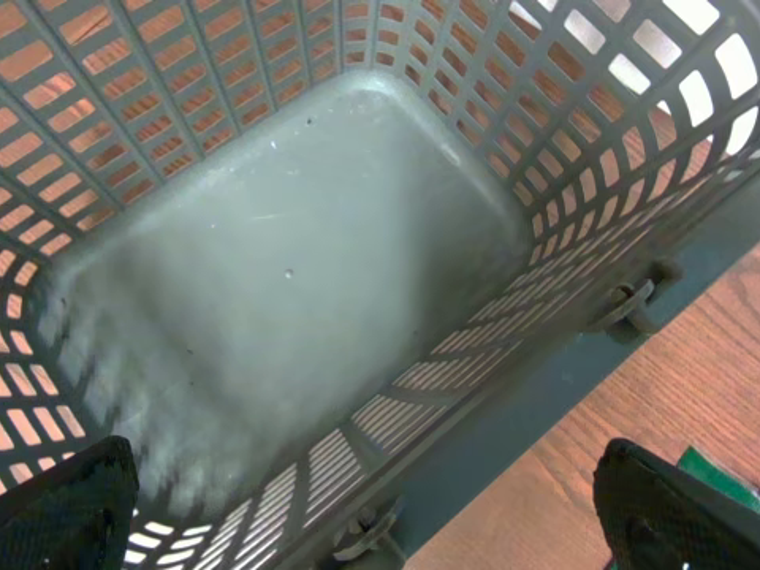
Taken left-right from the claw, the grey basket at x=279, y=271 is located 6.3cm left.
The horizontal and vertical correction to target the green packet at x=719, y=474 is 28.4cm right and 23.8cm down.
The axial distance from the jaws to the grey basket at x=279, y=271 is 29.4cm.
